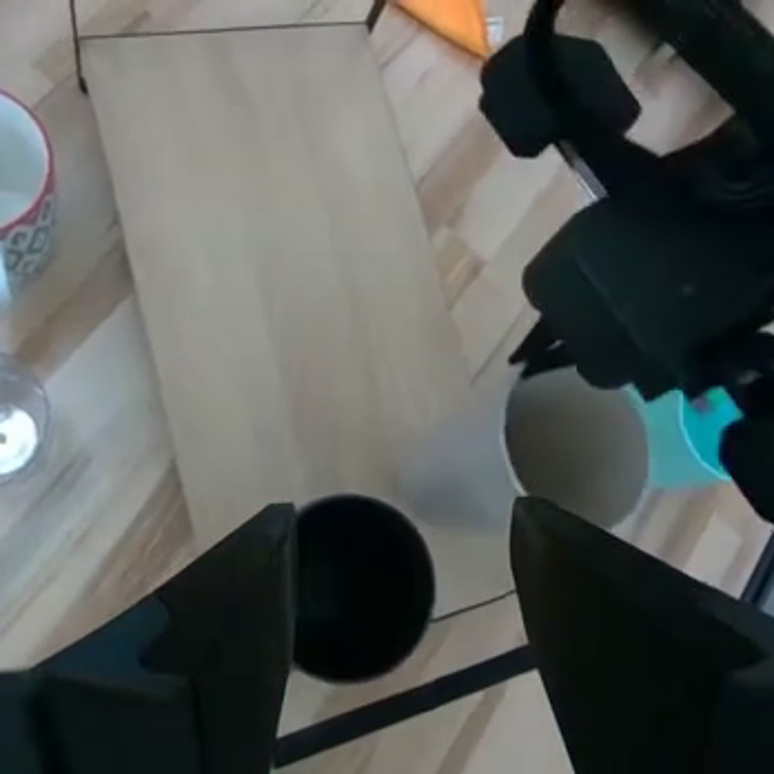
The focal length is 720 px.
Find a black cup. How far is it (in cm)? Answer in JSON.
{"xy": [364, 562], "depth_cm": 32.7}
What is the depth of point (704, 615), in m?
0.068
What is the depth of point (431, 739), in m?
0.473
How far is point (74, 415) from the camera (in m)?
0.447
